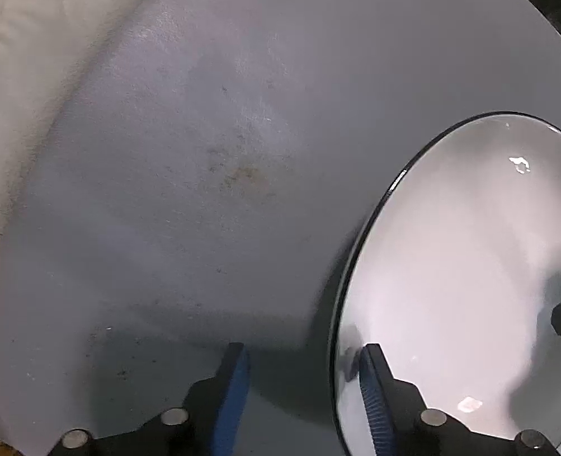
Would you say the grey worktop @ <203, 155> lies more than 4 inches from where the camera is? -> Yes.
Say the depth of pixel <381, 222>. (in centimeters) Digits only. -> 10.8
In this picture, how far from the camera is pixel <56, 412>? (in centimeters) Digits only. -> 11.3
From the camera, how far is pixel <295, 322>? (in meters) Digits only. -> 0.127
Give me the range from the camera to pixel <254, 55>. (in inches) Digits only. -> 4.9
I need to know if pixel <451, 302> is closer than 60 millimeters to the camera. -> No.
